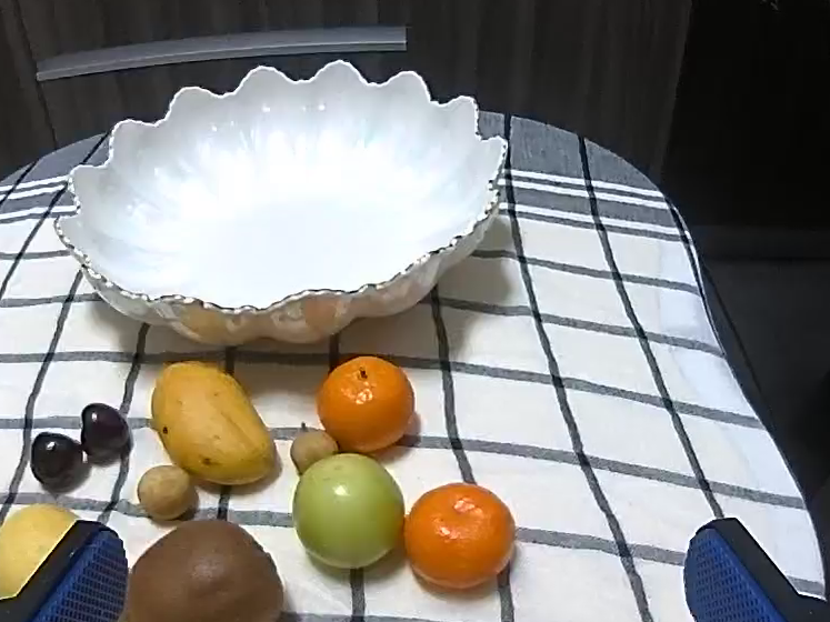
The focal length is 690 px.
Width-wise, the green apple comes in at 46 millimeters.
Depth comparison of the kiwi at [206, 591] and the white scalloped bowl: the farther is the white scalloped bowl.
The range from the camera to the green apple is 268 millimeters.
